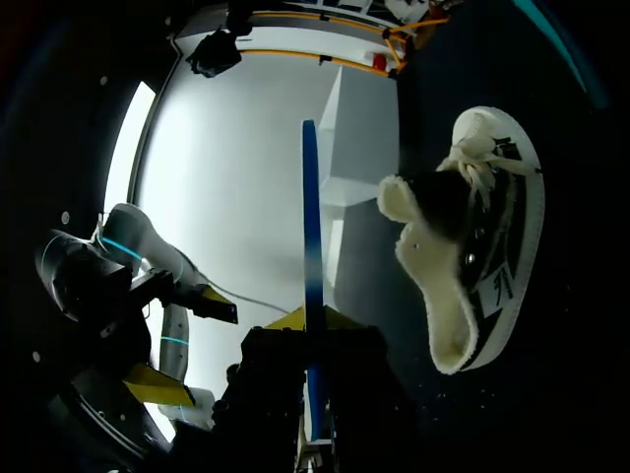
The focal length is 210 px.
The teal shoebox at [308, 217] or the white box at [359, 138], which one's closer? teal shoebox
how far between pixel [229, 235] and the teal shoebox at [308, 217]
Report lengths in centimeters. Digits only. 159.3
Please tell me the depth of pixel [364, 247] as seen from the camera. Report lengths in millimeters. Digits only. 534
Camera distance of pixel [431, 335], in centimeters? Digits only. 17.2
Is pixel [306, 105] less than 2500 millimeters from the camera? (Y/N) Y.
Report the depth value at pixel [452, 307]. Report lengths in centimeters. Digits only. 16.3
